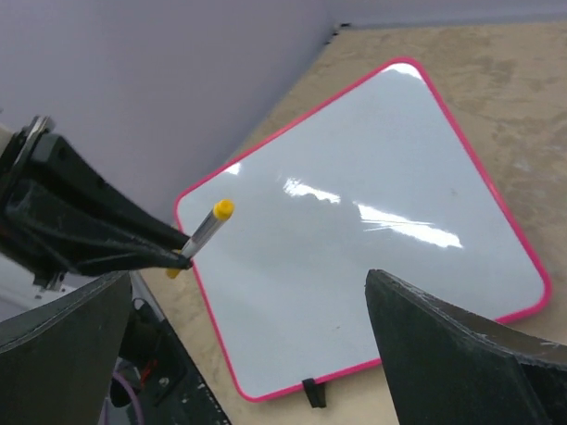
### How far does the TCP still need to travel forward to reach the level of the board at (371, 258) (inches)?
6.6 inches

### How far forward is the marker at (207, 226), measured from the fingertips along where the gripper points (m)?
0.079 metres

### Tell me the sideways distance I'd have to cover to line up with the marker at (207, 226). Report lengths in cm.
Left by 2.5 centimetres

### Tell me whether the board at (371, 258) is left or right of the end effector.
Right

